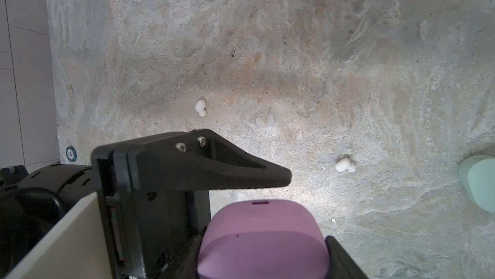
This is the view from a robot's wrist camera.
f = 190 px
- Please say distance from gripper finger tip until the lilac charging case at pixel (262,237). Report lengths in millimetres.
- 22mm.
